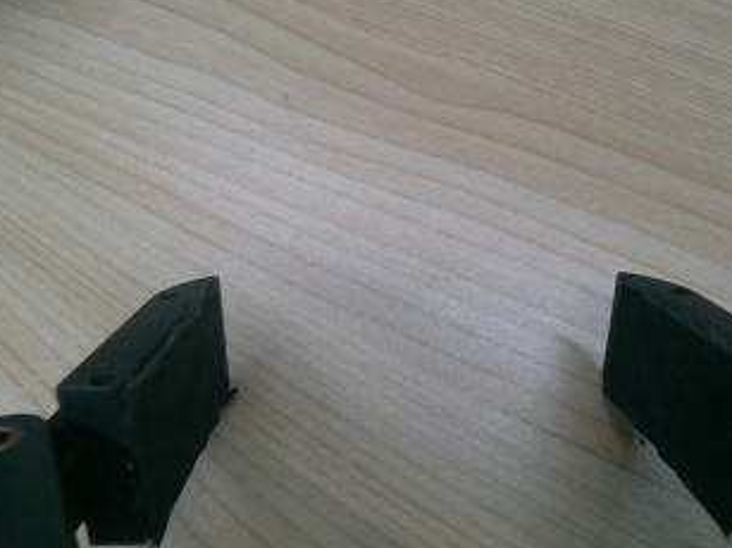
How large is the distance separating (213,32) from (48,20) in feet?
0.171

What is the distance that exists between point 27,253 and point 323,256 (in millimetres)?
68

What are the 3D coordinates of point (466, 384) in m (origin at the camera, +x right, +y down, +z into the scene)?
(0.020, 0.022, 0.105)

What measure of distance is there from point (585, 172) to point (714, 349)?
0.244 ft

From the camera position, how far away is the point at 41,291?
115 millimetres

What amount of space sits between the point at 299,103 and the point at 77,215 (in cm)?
6.3

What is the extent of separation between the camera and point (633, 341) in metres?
0.082

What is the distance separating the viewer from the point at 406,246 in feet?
0.393

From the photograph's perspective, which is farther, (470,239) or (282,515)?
(470,239)

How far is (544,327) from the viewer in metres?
0.111

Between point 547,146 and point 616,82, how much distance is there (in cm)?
3.4

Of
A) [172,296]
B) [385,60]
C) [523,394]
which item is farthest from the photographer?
[385,60]

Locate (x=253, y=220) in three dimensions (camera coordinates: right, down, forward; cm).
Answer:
(-2.7, -1.3, 12.3)

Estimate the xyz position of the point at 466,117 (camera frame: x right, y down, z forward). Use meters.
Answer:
(0.027, -0.042, 0.139)

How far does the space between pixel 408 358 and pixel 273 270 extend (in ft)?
0.119

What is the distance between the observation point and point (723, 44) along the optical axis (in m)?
0.153

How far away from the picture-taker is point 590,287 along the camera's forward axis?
0.115 metres

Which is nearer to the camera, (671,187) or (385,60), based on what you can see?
(671,187)

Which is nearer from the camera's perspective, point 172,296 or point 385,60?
point 172,296

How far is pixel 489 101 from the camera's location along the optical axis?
14.2cm

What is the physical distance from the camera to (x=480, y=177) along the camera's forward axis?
0.129m

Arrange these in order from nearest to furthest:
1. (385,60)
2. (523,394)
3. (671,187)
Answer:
1. (523,394)
2. (671,187)
3. (385,60)

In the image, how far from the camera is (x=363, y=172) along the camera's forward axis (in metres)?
0.130
